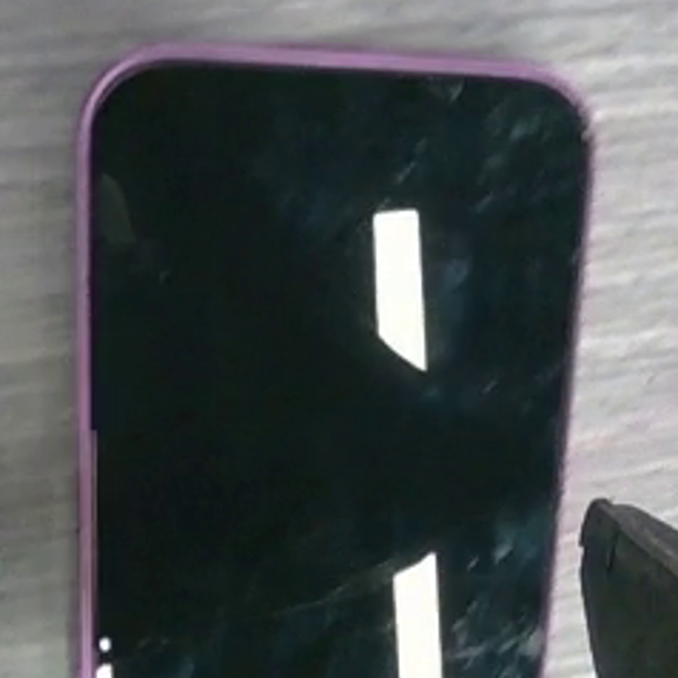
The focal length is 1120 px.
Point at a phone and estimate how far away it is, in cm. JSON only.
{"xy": [329, 240], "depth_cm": 14.9}
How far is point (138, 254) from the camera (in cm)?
14.2
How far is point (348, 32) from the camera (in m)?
0.149
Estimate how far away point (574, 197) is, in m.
0.156
